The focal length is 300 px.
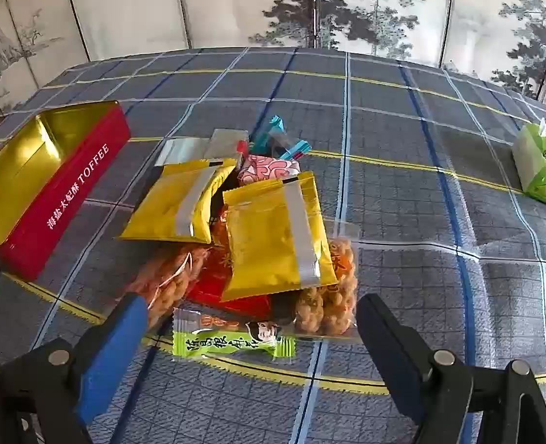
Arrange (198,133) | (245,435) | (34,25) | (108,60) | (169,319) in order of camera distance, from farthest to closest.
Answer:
(34,25)
(108,60)
(198,133)
(169,319)
(245,435)

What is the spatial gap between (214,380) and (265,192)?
139mm

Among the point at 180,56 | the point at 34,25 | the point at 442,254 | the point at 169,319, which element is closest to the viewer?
the point at 169,319

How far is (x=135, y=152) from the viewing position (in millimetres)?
321

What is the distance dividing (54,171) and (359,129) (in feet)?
1.295

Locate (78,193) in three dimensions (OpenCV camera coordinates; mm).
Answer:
(-199, -28, 262)

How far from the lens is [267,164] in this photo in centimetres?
25.7

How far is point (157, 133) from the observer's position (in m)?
0.347

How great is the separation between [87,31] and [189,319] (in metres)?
1.371

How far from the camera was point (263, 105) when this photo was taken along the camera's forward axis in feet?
1.239

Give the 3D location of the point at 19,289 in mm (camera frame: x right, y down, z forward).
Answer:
(-232, 66, 199)

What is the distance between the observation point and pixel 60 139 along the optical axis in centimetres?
36.0

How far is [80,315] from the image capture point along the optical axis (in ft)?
0.622

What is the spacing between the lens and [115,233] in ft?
0.796

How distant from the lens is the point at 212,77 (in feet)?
1.488

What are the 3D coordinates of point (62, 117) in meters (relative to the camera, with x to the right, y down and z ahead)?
(-0.304, -0.152, 0.339)

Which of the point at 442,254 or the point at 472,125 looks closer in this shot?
the point at 442,254

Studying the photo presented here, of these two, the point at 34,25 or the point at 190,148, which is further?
the point at 34,25

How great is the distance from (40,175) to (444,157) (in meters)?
0.511

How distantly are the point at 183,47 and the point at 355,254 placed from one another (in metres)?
1.149

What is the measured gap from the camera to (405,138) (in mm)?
325

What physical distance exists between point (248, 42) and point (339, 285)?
1.052 metres

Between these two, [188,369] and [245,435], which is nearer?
[245,435]
